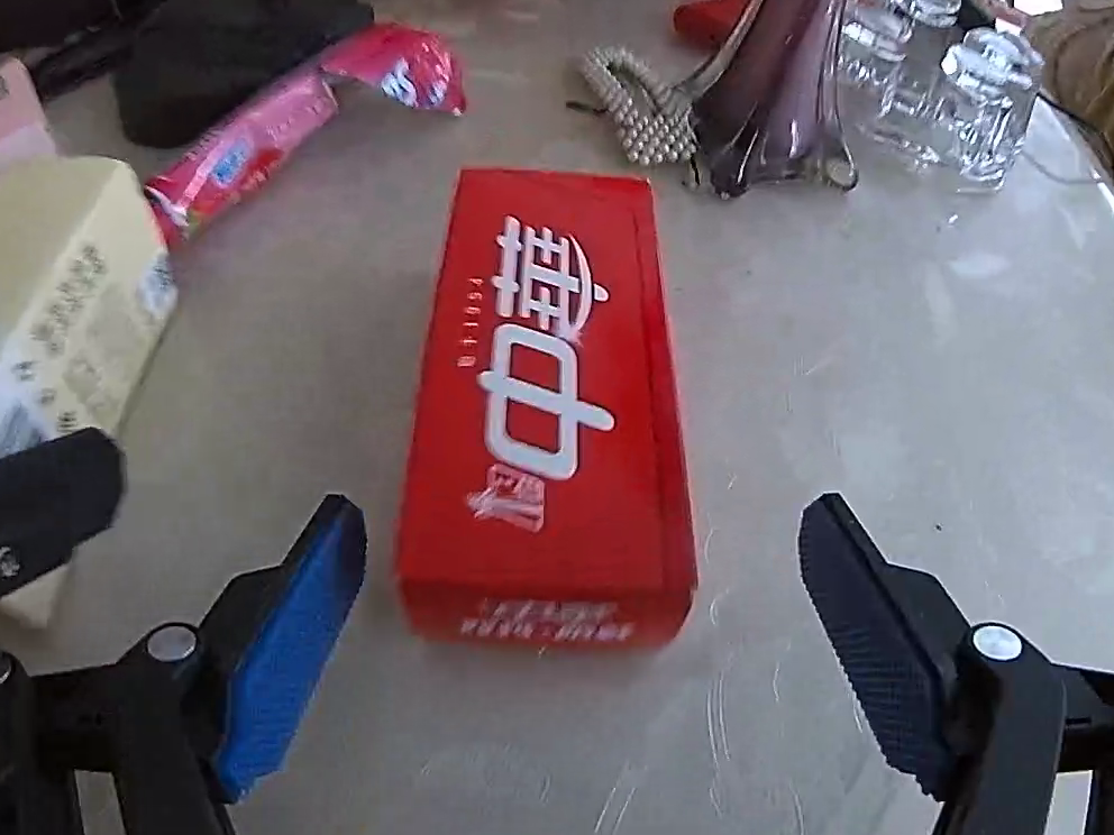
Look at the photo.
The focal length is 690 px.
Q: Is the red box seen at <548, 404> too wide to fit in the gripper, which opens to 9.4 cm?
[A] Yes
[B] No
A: B
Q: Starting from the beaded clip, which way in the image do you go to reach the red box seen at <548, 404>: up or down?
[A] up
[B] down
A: B
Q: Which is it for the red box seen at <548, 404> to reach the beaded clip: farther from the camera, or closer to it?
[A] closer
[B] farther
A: B
